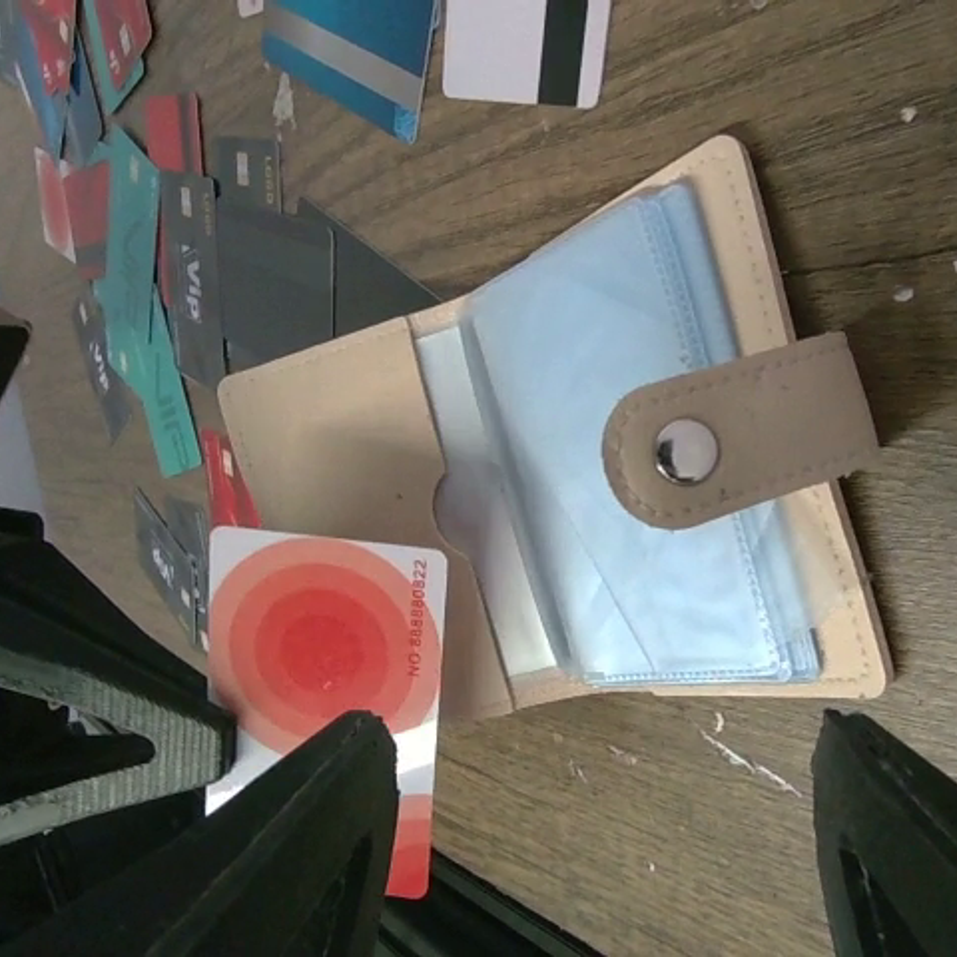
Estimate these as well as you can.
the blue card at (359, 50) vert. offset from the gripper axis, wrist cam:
up by 3.5 inches
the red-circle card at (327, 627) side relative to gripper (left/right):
left
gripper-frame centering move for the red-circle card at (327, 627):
left by 2.4 inches / down by 1.2 inches
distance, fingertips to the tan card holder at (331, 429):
5.3 inches
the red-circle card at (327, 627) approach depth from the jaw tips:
2.8 inches
